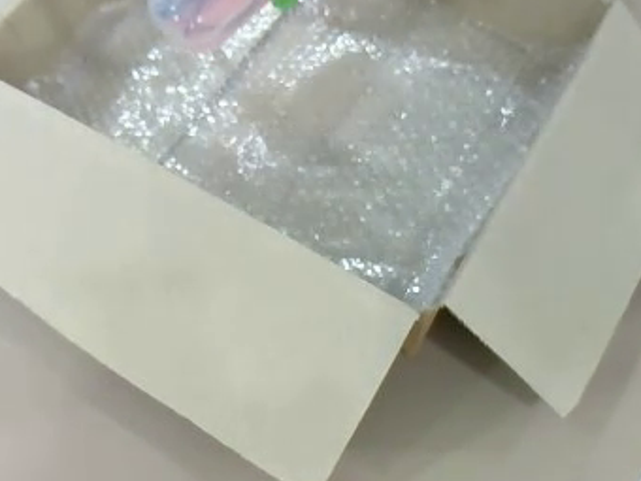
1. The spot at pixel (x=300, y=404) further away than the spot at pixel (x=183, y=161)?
Nope
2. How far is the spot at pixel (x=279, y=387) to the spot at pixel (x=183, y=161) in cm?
19.3 cm
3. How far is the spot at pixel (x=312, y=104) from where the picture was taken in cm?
48.8 cm
